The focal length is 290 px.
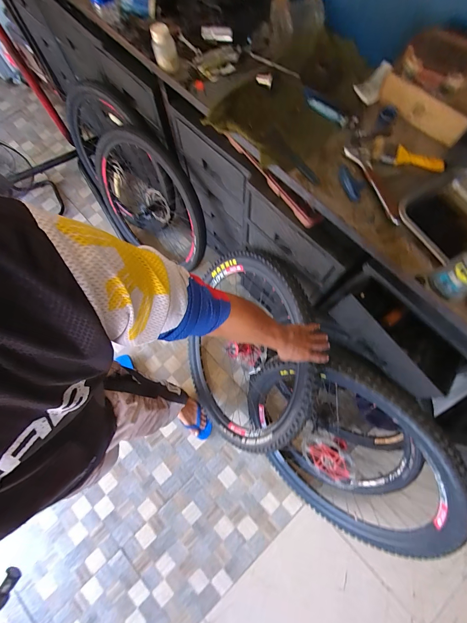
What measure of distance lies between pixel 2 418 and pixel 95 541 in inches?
54.78

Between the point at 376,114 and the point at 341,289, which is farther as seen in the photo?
the point at 341,289

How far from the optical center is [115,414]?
579mm

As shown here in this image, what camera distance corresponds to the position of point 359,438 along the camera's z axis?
116.1 cm

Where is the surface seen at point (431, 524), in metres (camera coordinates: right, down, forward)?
(0.566, 0.609, 0.824)

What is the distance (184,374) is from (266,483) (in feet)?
1.975

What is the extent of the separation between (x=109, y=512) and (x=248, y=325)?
124.8 centimetres

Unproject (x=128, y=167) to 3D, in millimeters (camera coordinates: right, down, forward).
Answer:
(-459, -629, 1263)

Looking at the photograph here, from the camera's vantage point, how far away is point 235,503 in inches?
48.94

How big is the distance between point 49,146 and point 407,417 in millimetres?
2337

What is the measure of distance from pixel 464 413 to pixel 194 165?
1.363 metres

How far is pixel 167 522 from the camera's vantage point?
122.4 centimetres

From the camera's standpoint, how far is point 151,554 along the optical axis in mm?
1193

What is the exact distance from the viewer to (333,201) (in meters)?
0.655

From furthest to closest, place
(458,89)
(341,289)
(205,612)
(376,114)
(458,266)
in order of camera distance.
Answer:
(205,612), (341,289), (376,114), (458,89), (458,266)

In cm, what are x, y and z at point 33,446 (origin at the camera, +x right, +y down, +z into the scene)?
(-18.6, 12.6, 26.8)

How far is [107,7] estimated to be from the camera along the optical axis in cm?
80.0

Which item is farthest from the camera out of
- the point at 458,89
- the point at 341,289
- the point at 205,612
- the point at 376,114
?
the point at 205,612

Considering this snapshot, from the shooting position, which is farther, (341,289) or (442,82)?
(341,289)

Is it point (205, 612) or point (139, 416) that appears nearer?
point (139, 416)

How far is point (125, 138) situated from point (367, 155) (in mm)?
844

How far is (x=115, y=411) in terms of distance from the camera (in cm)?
58.0

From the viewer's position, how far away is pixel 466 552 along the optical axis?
3.658 ft
